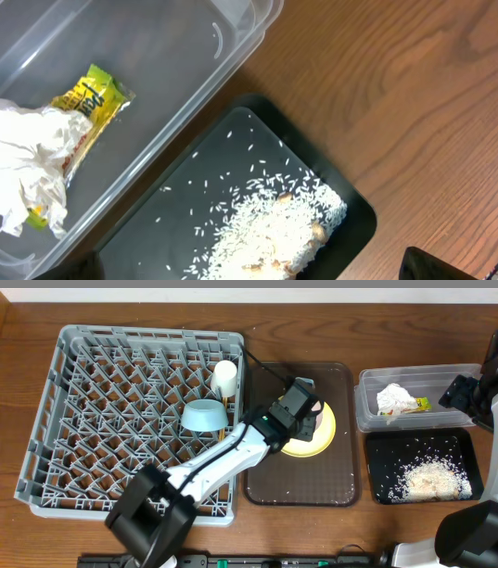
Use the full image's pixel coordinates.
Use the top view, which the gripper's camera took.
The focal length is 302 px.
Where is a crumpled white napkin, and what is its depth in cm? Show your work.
Position in the image: (17, 158)
Edges: (4, 232), (23, 107)
Apparent span = √((23 − 4)² + (232 − 107)²) = 126 px
Physical span ≈ 9.8 cm
Distance from the camera = focal length × physical span / apparent span = 302 × 9.8 / 126 = 23.5 cm
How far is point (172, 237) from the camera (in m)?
0.290
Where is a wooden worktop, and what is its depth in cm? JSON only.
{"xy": [415, 111], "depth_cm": 33.2}
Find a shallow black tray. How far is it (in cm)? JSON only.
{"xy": [349, 220], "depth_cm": 32.2}
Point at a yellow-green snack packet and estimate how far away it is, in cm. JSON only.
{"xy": [95, 96], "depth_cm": 24.6}
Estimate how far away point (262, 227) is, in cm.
30.6
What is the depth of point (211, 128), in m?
0.283
